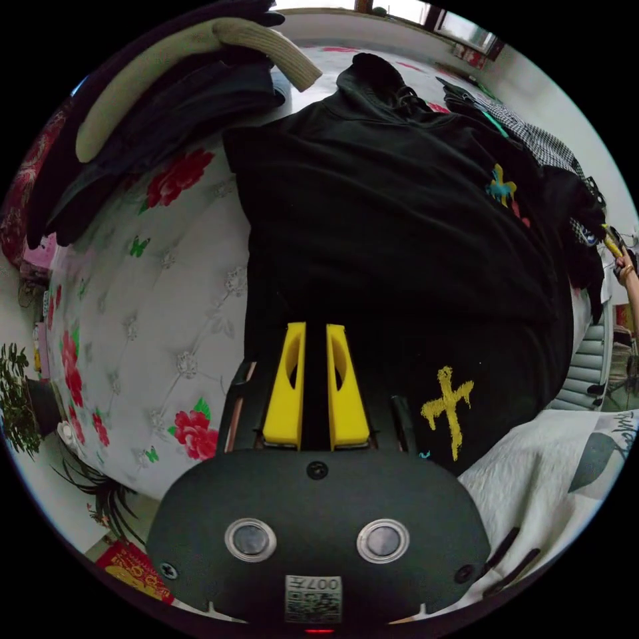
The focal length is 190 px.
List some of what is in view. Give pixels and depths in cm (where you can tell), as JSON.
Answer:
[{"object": "beige sleeve", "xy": [144, 71]}, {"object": "white quilted cover", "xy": [193, 299], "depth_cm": 20.7}, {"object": "black hoodie", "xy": [399, 233]}]

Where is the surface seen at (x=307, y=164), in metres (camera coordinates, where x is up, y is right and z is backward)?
(0.184, -0.017, -0.168)

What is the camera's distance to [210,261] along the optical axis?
0.685 ft

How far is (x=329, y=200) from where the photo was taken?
17.1 centimetres

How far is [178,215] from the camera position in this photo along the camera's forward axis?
0.213 meters

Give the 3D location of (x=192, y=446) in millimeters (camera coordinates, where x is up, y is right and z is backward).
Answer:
(-179, -190, -198)

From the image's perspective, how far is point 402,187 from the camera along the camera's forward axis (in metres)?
0.174

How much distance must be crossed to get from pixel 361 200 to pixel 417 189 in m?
0.080

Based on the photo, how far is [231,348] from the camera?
20.4 cm

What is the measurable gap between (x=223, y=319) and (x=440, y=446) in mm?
315

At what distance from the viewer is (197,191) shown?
215 millimetres

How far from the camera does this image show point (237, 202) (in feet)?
0.698

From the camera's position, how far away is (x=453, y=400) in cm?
18.6

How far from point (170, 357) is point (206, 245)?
0.529ft

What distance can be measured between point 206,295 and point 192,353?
0.077 metres
